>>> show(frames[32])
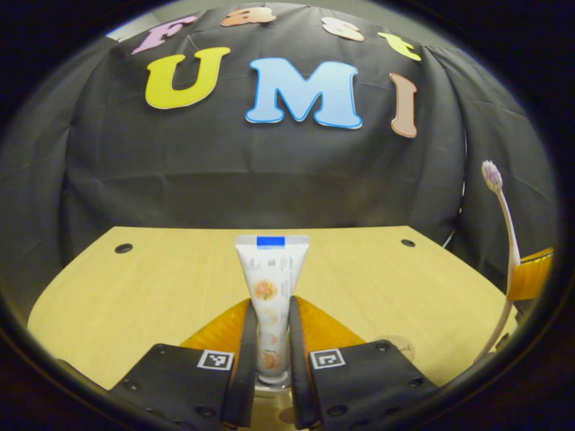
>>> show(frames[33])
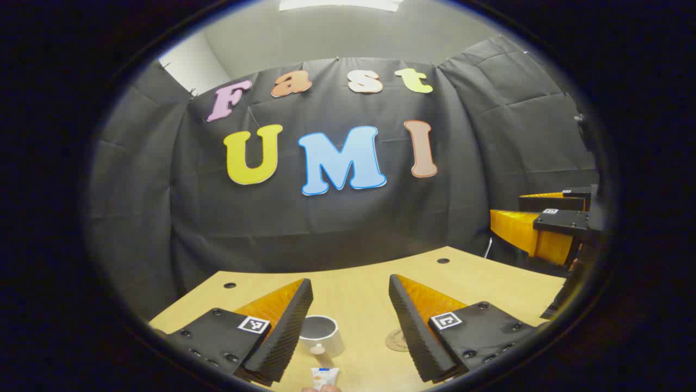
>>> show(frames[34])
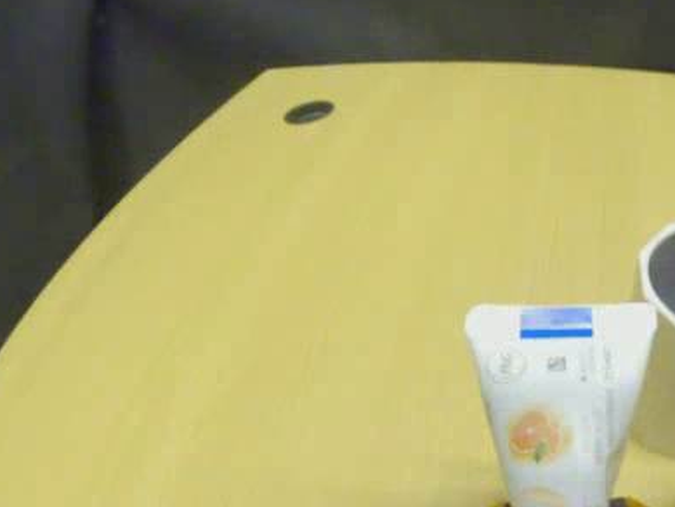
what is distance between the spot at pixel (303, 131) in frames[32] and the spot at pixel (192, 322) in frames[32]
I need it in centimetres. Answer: 66.1
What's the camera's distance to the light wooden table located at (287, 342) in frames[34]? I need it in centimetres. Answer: 35.6
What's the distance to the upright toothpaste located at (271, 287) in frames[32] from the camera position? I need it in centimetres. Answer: 11.2
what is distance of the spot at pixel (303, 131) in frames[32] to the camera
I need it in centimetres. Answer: 58.9
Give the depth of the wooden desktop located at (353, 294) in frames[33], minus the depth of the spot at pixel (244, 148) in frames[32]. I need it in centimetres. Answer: -11.7
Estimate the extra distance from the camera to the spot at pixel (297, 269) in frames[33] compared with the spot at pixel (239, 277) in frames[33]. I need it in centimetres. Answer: 16.5
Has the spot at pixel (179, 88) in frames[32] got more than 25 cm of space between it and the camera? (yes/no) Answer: Yes
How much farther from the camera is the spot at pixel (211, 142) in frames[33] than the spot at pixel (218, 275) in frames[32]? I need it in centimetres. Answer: 33.5
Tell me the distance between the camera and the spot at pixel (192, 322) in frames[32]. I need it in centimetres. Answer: 22.7
